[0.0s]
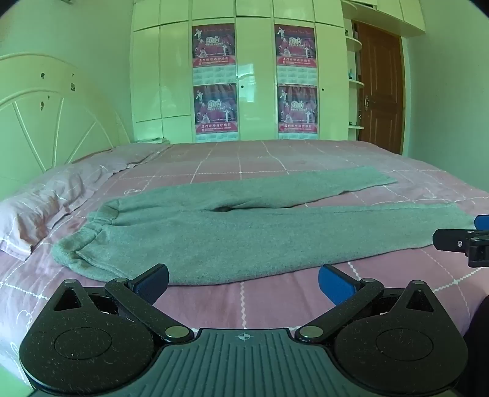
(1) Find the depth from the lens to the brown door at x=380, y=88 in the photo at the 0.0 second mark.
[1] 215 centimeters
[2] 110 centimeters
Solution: 1
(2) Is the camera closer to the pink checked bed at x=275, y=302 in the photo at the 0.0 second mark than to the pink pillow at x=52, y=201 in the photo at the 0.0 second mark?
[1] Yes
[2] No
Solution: 1
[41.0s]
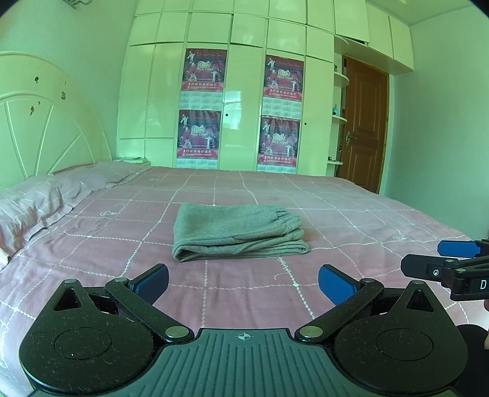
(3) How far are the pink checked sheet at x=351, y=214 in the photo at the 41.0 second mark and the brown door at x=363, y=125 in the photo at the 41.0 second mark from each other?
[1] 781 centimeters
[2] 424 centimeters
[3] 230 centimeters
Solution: 3
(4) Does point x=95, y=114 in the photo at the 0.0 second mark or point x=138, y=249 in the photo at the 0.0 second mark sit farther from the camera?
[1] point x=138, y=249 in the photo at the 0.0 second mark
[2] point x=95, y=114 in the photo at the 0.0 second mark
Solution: 2
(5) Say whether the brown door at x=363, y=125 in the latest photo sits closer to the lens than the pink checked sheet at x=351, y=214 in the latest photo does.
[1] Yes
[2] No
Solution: 2
